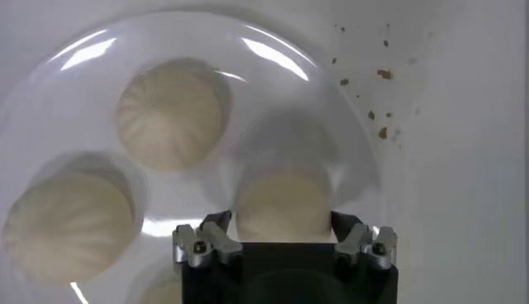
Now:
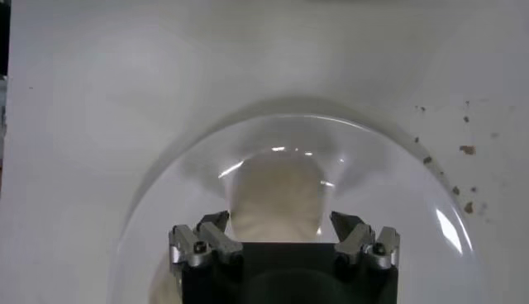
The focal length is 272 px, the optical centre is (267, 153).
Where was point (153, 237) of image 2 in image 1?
[32, 148]
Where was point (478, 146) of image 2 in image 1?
[396, 72]
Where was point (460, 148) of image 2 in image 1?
[378, 72]
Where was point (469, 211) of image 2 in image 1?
[383, 136]
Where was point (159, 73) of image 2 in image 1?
out of view
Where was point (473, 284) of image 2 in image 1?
[380, 207]
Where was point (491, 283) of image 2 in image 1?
[399, 209]
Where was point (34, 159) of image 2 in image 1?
out of view
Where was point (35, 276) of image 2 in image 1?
out of view
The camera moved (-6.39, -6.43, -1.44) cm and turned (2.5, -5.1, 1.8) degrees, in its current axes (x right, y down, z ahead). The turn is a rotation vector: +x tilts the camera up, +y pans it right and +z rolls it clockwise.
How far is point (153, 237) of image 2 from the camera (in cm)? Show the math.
Match in image 1: (32, 148)
Lens distortion: small
Corrected for the turn = (32, 148) rotated by (-2.5, 5.1, -1.8) degrees = (71, 166)
Shift in x = 71 - 153 = -82 px
Pixels from centre = 71 - 267 = -196 px
Depth = (focal length × move right - pixels from centre × move ahead) / shift = (272 × (-6.39) - (-196) × (-1.44)) / (-82) = (-1738.08 - 282.24) / (-82) = -2020.32 / (-82) = 24.6 cm
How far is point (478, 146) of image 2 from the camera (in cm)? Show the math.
Match in image 1: (396, 72)
Lens distortion: small
Corrected for the turn = (396, 72) rotated by (-2.5, 5.1, -1.8) degrees = (423, 77)
Shift in y = 77 - 146 = -69 px
Pixels from centre = 77 - 153 = -76 px
Depth = (focal length × move down - pixels from centre × move ahead) / shift = (272 × (-6.43) - (-76) × (-1.44)) / (-69) = (-1748.96 - 109.44) / (-69) = -1858.4 / (-69) = 26.9 cm
